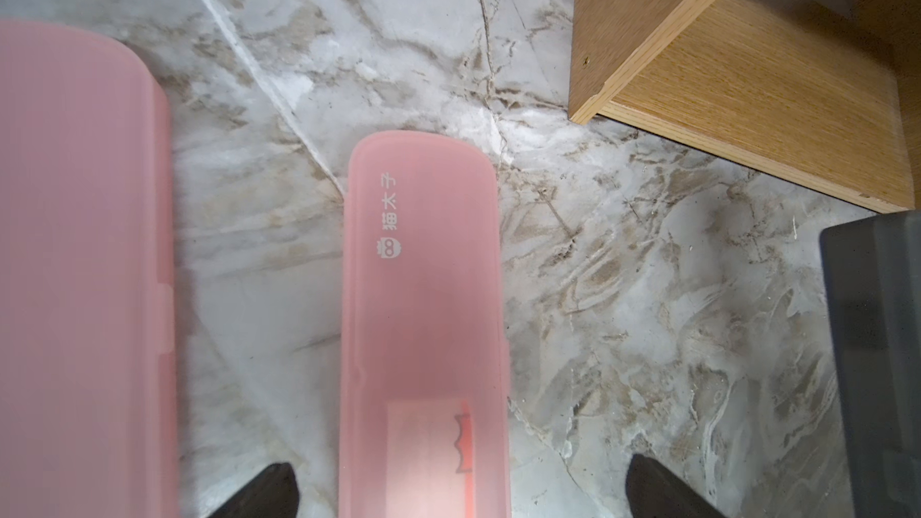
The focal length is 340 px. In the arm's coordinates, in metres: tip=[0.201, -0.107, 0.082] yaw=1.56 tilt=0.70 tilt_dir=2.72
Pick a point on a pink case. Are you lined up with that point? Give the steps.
Pink case: at (425, 354)
Going straight down, the gripper lands at: (420, 429)
Offset right in the picture ~ 0.002 m
Offset up in the picture ~ 0.029 m
Picture right, in the arm's axes = (cos(yaw), sin(yaw)) = (cos(1.56), sin(1.56)) = (0.011, 1.000)
Picture up, in the arm's axes = (-sin(yaw), cos(yaw)) = (-1.000, 0.011)
Move = offset right * picture right + offset up * picture up = 0.002 * (0.011, 1.000) + 0.029 * (-1.000, 0.011) = (-0.029, 0.002) m
New position = tip + move = (0.201, -0.107) + (-0.029, 0.002) = (0.172, -0.105) m
Distance to move = sqrt((-0.029)**2 + 0.002**2) = 0.029 m
Lined up (within 0.02 m)? 0.029 >= 0.02, so no
